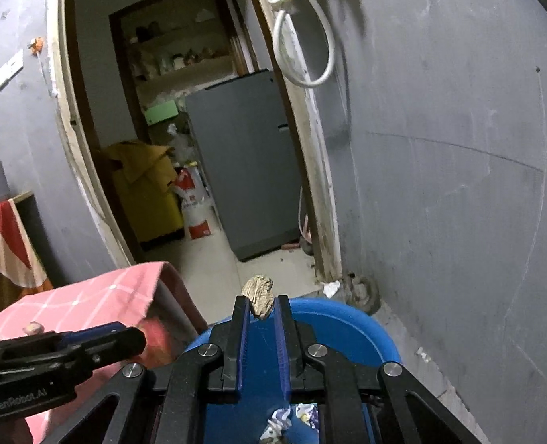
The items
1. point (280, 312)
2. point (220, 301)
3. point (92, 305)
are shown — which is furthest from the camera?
point (220, 301)

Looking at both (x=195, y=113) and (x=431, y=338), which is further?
(x=195, y=113)

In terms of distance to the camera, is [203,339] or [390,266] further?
[390,266]

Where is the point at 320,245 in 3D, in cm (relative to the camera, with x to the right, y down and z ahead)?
(17.8, 8.6, 91.1)

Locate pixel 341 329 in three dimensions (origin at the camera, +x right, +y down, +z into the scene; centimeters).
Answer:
(8.6, 13.2, 27.7)

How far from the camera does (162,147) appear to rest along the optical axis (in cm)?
145.5

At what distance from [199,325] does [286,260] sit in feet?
2.45

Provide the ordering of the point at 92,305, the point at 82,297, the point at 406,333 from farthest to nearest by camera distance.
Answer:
the point at 406,333, the point at 82,297, the point at 92,305

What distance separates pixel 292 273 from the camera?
3.548 feet

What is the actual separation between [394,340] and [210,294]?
31.95 inches

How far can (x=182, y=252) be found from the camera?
151.4 centimetres

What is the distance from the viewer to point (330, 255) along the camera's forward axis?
0.89 m

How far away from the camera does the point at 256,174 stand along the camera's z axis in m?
1.08

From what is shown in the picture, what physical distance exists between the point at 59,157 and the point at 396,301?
1.18 meters

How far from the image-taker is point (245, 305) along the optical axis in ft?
0.35

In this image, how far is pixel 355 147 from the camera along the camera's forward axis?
0.71 metres

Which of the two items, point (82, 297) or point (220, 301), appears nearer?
point (82, 297)

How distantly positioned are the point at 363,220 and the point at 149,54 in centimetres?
195.2

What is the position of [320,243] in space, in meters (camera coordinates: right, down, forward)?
(0.175, 0.078, 0.905)

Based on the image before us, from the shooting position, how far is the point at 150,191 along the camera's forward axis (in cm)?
149.2

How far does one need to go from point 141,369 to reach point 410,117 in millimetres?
574

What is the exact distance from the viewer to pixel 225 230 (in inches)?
44.74

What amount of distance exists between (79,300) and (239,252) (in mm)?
920
